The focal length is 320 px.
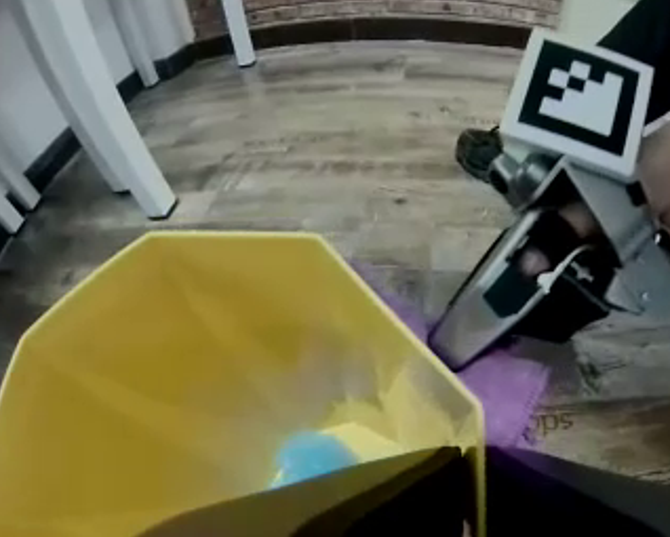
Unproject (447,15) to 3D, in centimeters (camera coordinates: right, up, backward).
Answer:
(35.4, 102.5, -105.7)

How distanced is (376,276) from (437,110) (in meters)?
0.548

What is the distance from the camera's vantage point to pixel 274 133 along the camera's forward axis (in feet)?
2.678

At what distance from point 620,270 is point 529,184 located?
2.68 inches

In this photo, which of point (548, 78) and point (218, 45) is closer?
point (548, 78)

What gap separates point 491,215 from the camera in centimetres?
50.1

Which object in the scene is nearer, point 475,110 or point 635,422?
point 635,422

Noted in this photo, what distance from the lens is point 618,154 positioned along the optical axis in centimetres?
9.7

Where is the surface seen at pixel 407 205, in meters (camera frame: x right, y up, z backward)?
(0.123, 0.114, -0.558)

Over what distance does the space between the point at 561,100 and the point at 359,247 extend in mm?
416

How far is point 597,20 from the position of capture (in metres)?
0.463

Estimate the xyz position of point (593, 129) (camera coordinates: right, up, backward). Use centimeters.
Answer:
(10.6, 6.6, -10.3)

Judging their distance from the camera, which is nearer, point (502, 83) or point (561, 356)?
point (561, 356)

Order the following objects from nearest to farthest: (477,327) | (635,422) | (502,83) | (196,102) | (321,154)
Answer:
(477,327), (635,422), (321,154), (502,83), (196,102)

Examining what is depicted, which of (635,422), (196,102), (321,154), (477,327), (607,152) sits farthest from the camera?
(196,102)

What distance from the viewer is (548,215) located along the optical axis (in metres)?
0.127

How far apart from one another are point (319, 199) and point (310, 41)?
108.5cm

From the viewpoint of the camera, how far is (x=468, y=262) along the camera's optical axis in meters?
0.453

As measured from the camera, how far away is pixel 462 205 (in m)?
0.530

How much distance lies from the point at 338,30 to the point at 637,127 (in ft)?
4.840

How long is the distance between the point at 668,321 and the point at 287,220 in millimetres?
670

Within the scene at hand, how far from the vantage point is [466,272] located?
44.2cm

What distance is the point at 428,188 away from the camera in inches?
22.66
